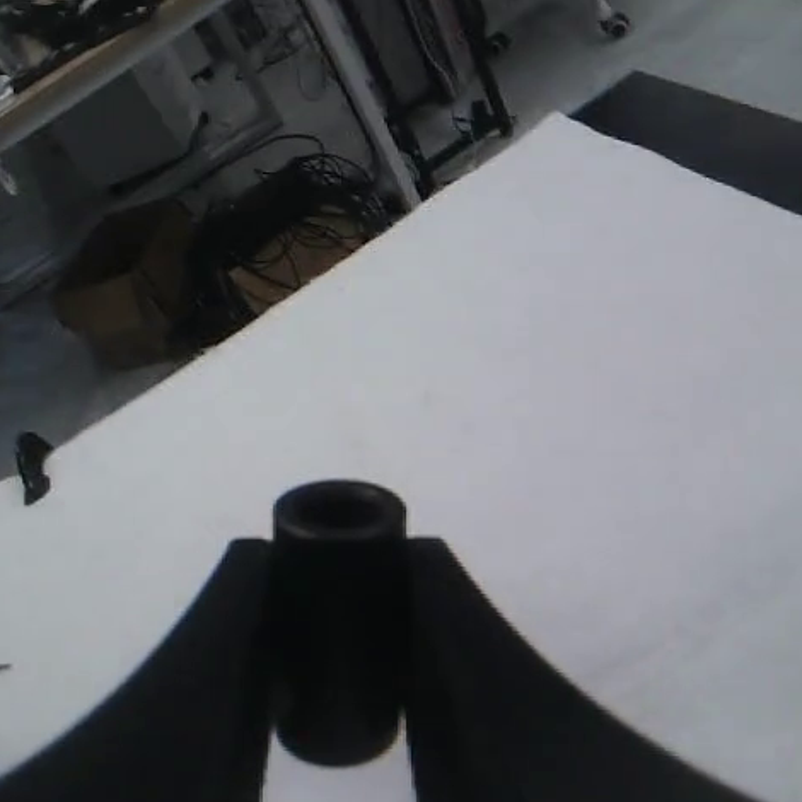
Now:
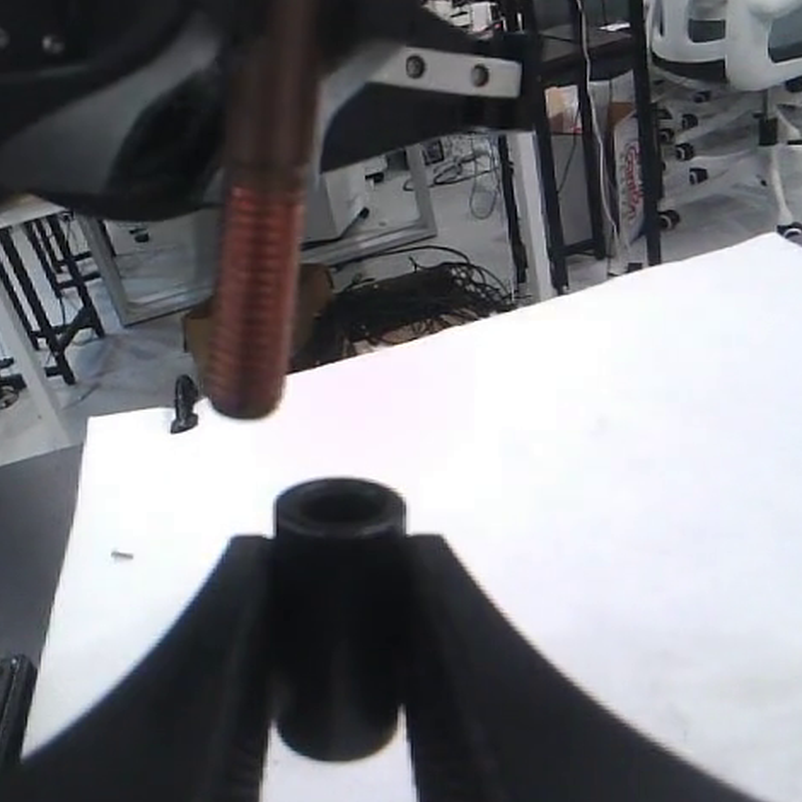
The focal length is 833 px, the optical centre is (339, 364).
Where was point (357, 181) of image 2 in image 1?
[184, 87]
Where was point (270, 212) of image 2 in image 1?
moved
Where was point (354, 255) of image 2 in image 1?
[206, 169]
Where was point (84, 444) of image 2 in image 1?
out of view
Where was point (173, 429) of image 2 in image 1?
[27, 499]
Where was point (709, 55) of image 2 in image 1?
out of view
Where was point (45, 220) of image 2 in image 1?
out of view
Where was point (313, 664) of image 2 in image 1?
moved
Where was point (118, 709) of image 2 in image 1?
on the gripper
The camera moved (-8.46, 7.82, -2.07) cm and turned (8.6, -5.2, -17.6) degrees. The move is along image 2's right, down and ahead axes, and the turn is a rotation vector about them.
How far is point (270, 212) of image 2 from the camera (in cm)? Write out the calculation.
In image 1: it moved, so can't triangulate
Depth by eye ≈ 9.2 cm
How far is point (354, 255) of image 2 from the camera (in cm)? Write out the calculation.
In image 1: (206, 169)
Lens distortion: small
Without the rotation = (206, 169) rotated by (-8.6, 5.2, 17.6) degrees = (328, 278)
Disparity in x = 328 − 354 = -26 px
Pixels from centre = 328 − 339 = -11 px
Depth = (focal length × move right − pixels from centre × move ahead) ÷ disparity = (833 × (-8.46) − (-11) × (-2.07)) ÷ (-26) = (-7047.18 − 22.77) ÷ (-26) = -7069.95 ÷ (-26) = 271.9 cm
